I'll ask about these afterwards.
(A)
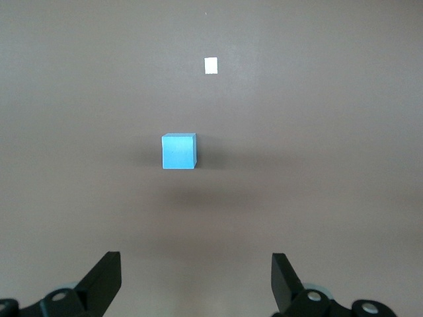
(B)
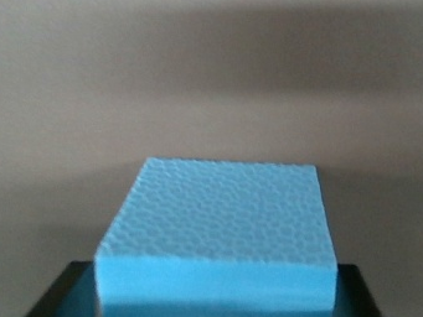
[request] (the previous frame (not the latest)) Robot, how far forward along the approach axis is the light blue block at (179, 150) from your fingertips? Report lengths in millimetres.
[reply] 322 mm
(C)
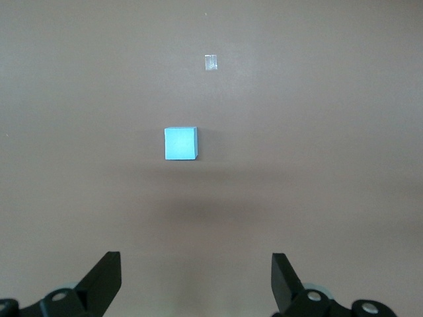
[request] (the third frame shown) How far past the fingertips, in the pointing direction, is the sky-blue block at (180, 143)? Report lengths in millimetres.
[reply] 348 mm
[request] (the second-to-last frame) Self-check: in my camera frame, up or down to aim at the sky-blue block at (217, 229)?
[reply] Up
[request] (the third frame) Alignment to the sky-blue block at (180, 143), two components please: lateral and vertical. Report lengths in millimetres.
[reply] Left: 55 mm / up: 67 mm
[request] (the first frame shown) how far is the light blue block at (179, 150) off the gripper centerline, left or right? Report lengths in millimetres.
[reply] Left: 54 mm
